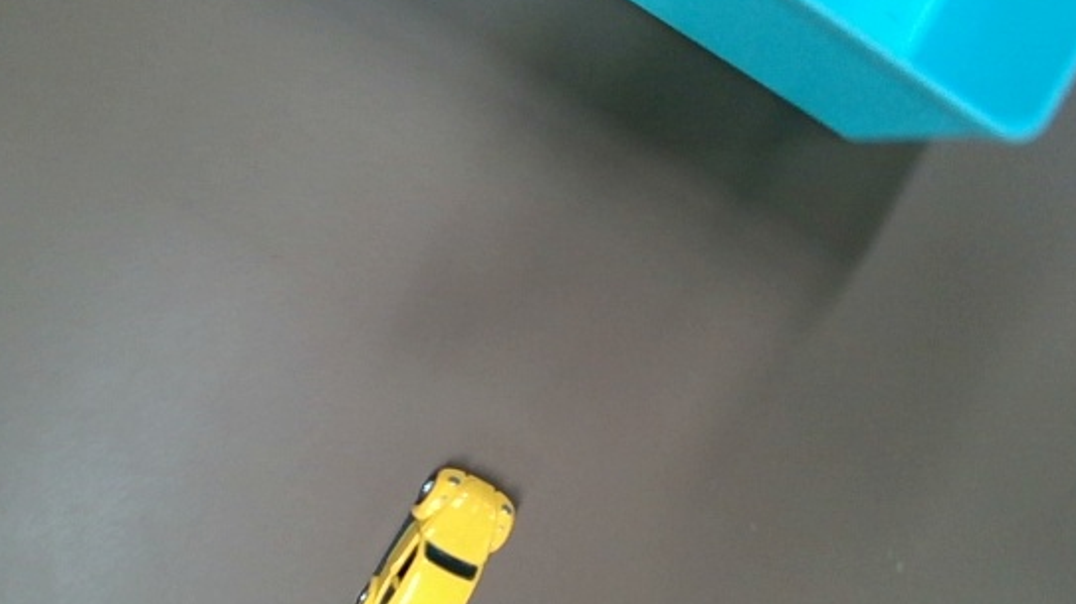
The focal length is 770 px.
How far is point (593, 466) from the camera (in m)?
0.41
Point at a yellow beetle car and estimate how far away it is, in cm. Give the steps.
Position in the image: (419, 591)
Edges: (390, 549), (471, 596)
Size in the image = sqrt((471 - 390)**2 + (596 - 549)**2) = 94 px
Actual size ~ 4.8 cm
Distance = focal length * actual size / size in the image = 770 * 4.8 / 94 = 39.3 cm
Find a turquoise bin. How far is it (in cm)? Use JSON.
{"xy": [898, 20], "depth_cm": 37.9}
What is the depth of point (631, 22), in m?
0.36
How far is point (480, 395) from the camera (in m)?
0.39
